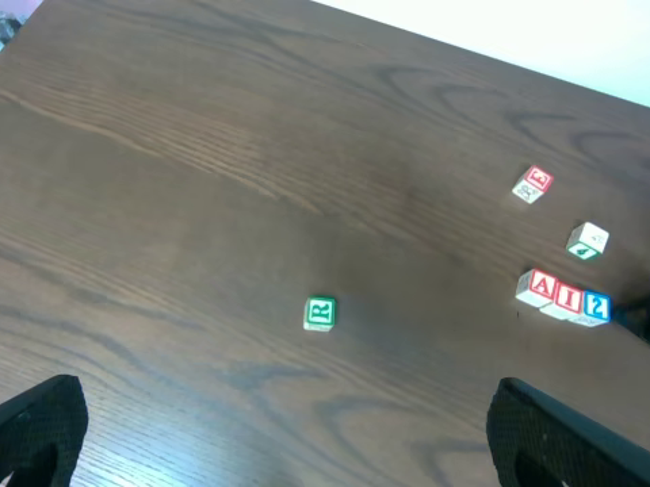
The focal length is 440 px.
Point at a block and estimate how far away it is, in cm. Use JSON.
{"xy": [588, 237], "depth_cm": 51.9}
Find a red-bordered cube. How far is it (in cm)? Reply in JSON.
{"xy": [565, 309], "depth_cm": 48.7}
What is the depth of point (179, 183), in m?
0.556
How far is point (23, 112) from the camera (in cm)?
58.5
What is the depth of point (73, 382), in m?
0.093
